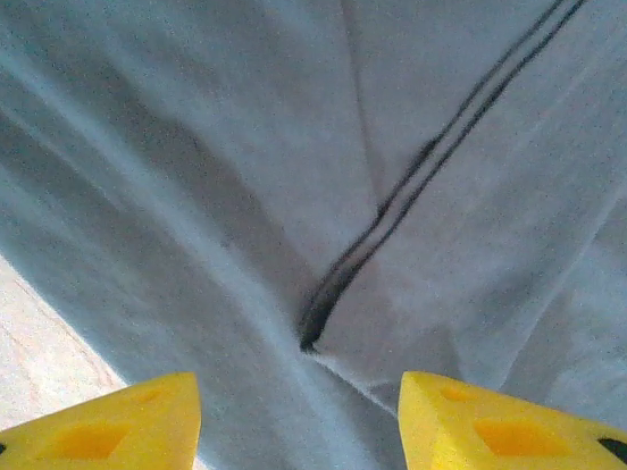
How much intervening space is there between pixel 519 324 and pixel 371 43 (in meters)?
0.136

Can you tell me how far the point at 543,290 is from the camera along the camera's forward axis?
190mm

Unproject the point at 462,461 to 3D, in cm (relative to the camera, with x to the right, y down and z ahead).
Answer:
(2.1, 3.1, 6.3)

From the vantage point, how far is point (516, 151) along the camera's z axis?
0.516 ft

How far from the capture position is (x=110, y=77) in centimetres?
10.9

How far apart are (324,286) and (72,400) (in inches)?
3.60

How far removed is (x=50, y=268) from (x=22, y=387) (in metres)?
0.044

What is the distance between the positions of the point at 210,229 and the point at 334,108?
0.052 m

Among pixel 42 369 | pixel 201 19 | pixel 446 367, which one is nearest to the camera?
pixel 201 19

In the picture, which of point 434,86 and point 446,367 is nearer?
point 434,86

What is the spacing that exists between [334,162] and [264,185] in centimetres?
2.3

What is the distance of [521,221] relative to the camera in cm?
17.1

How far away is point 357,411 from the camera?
0.186 meters

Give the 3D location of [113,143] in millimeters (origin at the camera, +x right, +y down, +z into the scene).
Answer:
(-53, -24, 116)

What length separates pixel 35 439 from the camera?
63 millimetres

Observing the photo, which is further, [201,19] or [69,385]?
[69,385]

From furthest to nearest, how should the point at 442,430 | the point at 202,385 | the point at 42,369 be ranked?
the point at 202,385, the point at 42,369, the point at 442,430

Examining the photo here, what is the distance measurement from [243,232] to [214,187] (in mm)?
17

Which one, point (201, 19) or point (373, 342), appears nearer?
point (201, 19)

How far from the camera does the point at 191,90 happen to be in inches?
4.59

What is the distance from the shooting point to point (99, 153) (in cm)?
11.6

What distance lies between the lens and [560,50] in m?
0.146

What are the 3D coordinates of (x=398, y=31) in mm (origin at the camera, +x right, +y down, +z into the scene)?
(24, -59, 127)
